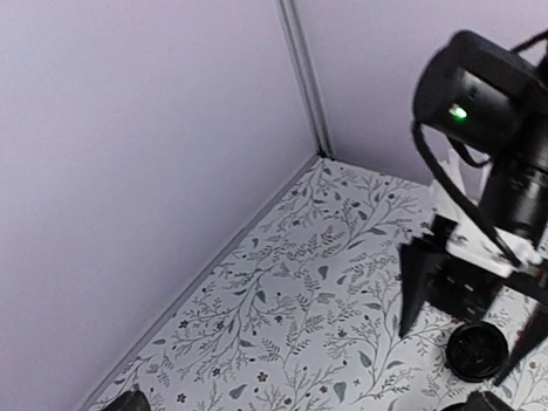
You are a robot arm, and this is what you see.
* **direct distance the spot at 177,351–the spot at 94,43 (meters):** 0.519
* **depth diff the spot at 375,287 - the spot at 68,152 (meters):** 0.110
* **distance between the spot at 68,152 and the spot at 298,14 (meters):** 0.525
